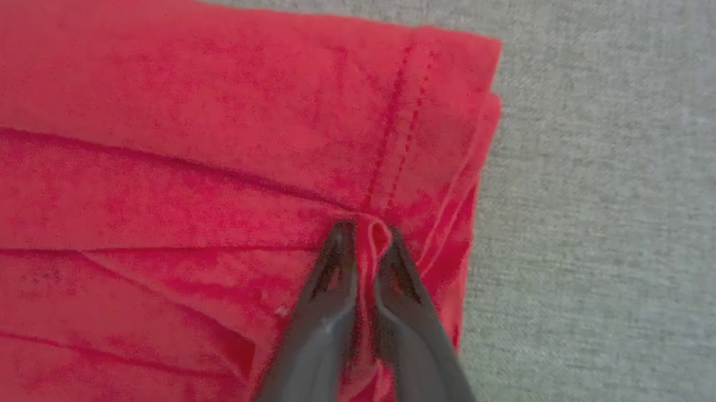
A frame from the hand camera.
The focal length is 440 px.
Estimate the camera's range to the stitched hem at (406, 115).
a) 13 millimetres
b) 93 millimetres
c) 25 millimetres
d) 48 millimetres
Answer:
b
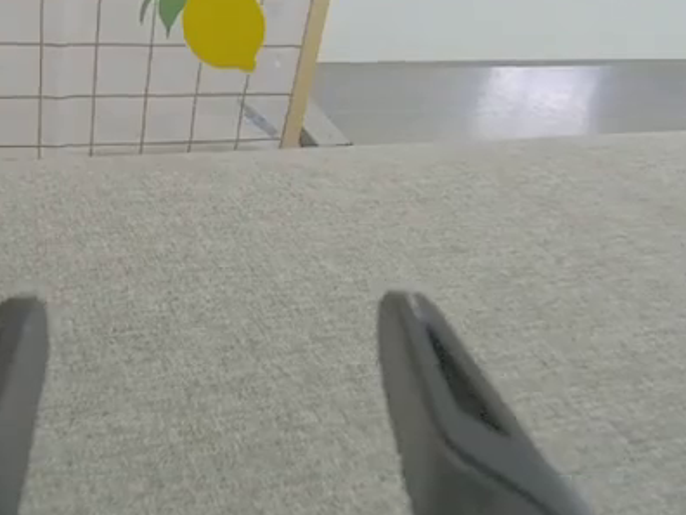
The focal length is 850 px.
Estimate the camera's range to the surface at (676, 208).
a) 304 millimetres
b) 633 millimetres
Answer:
a
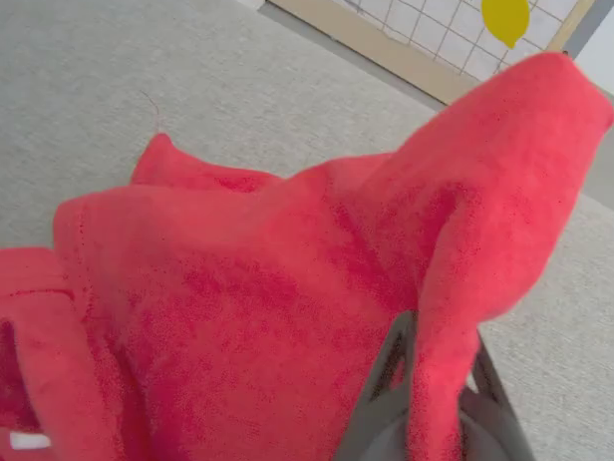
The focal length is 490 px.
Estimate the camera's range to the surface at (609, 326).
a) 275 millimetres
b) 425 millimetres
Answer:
a
